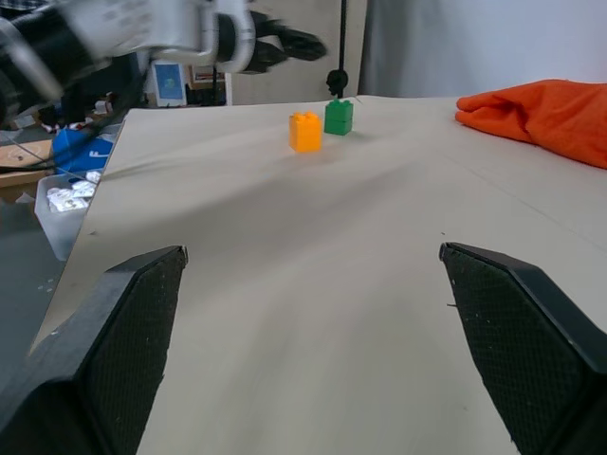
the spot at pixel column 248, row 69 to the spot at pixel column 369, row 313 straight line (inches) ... 10.7
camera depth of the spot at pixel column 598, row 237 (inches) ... 12.0
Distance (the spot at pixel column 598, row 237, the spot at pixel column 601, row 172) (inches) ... 7.1
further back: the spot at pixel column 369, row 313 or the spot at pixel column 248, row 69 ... spot at pixel column 248, row 69
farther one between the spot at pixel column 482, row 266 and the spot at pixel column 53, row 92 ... spot at pixel column 53, row 92
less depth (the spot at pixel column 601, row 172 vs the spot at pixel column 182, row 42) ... spot at pixel column 182, row 42
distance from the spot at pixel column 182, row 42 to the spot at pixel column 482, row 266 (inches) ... 12.3
